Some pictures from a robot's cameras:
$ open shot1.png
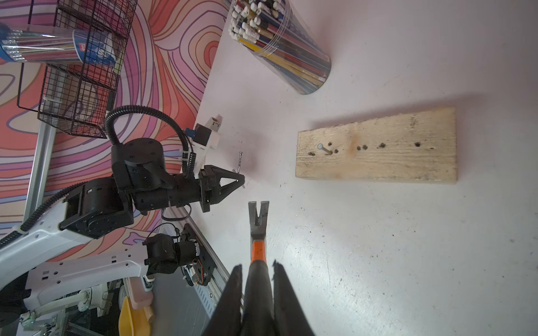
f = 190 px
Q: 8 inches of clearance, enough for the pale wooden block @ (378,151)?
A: yes
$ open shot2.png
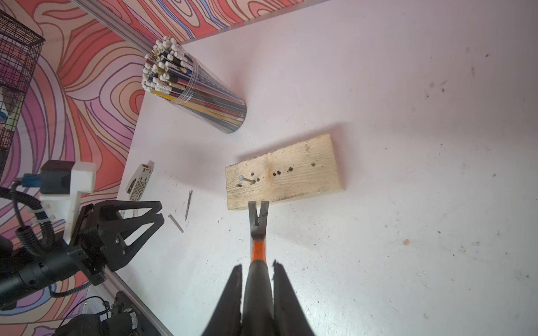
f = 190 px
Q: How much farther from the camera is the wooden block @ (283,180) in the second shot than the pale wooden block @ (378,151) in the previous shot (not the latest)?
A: 2.0 inches
